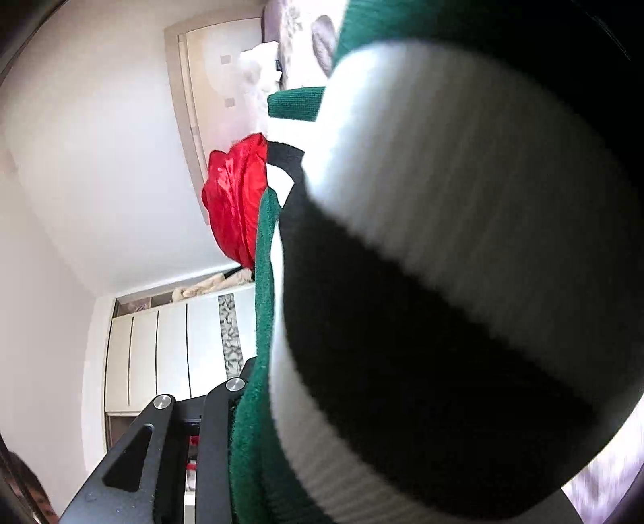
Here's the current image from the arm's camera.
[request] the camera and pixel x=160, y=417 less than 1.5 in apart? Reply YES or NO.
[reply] NO
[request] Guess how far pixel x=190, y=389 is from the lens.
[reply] It's 56.4 in away.
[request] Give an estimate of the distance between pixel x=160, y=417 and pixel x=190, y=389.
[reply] Close to 70.5 in.
